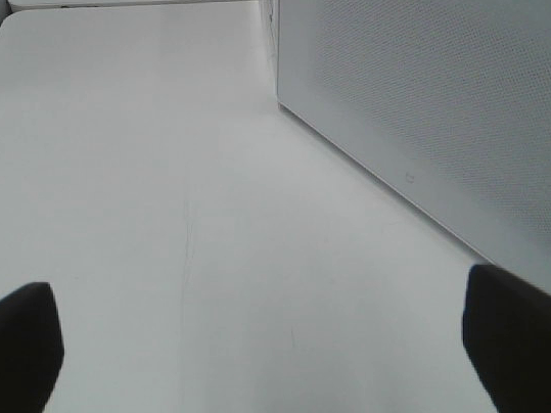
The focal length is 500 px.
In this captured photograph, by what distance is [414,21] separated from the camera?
1.143 ft

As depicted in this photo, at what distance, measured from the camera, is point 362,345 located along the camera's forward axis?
14.86 inches

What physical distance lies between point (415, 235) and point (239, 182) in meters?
0.167

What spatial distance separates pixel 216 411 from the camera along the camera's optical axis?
34.8cm

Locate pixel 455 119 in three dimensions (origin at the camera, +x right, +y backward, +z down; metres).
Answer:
(0.129, -0.363, -0.063)

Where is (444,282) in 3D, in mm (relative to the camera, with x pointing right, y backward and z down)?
(134, -411, 61)

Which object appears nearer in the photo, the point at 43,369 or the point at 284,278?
the point at 43,369

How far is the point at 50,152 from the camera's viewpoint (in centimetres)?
50.6

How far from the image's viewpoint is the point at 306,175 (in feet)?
1.588

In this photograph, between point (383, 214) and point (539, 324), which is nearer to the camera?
point (539, 324)

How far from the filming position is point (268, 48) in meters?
0.617

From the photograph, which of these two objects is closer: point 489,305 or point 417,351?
point 489,305

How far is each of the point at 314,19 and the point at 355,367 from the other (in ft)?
0.923

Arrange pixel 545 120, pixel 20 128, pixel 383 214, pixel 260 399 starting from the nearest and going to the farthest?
1. pixel 545 120
2. pixel 260 399
3. pixel 383 214
4. pixel 20 128

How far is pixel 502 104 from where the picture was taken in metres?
0.329

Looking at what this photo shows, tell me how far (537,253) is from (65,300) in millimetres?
356

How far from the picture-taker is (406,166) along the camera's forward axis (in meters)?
0.431

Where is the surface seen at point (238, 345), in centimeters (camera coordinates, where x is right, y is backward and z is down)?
(-2.7, -37.8, 10.2)

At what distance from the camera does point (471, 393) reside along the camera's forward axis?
357 millimetres

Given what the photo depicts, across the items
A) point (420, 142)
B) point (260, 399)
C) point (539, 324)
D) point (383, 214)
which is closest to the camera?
point (539, 324)

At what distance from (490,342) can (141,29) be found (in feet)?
2.078

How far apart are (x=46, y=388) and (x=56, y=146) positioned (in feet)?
1.459

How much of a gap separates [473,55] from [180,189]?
0.902 feet
